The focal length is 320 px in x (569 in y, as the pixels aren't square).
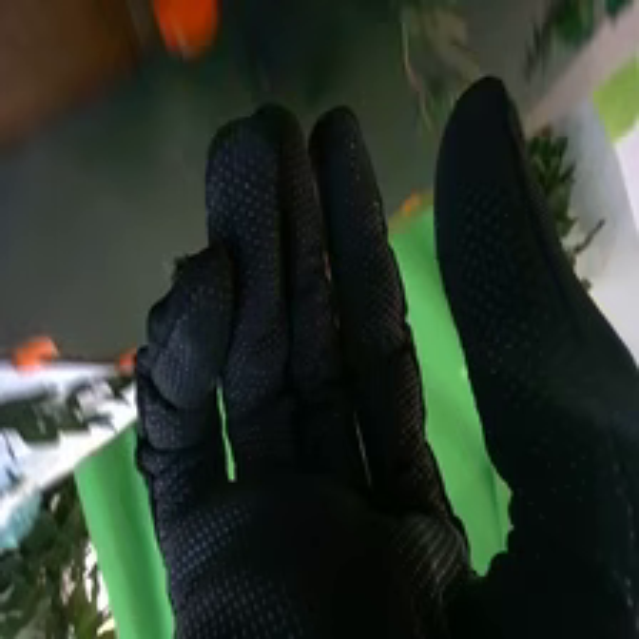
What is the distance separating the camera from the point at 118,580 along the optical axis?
1242 mm

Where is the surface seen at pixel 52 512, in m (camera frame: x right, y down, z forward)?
(-2.070, 0.842, 2.451)

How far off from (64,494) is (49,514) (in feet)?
0.364

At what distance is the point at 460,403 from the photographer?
132.3 centimetres

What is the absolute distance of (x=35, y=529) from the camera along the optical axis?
2.364 metres

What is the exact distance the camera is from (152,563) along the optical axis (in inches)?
49.67

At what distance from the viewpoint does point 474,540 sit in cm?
127.0

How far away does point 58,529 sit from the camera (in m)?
2.465

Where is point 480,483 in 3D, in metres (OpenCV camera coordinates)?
(0.638, 0.377, 1.292)

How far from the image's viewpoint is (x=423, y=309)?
1339 mm

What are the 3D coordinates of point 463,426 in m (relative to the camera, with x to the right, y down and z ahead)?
(0.578, 0.252, 1.316)

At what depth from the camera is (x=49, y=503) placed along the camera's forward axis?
8.021 ft

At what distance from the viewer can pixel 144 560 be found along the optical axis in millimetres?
1259

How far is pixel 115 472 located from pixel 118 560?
7.55 inches
